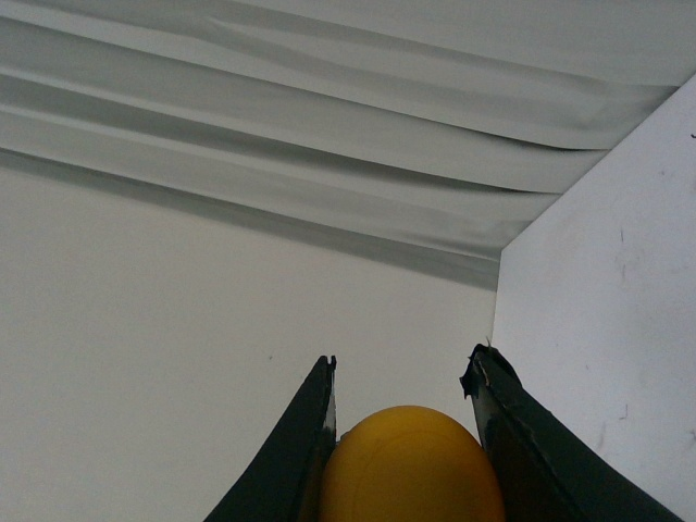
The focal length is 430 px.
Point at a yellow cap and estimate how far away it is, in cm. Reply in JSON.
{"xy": [410, 468], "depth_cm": 7.7}
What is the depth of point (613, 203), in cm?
56.0
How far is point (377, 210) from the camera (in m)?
0.827
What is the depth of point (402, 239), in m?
0.919
